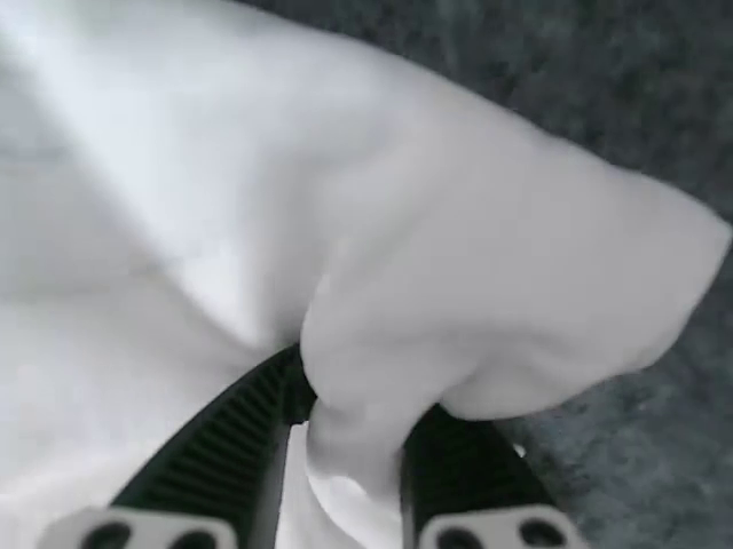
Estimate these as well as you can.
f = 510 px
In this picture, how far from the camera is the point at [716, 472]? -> 0.132 m or so.
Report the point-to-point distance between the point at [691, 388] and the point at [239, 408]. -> About 0.106 m, straight-line.
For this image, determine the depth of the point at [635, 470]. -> It's roughly 0.132 m from the lens.
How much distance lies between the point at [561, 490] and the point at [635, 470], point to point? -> Roughly 0.019 m in a straight line.
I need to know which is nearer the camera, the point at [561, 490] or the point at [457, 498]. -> The point at [457, 498] is in front.
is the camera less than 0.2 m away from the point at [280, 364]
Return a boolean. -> true
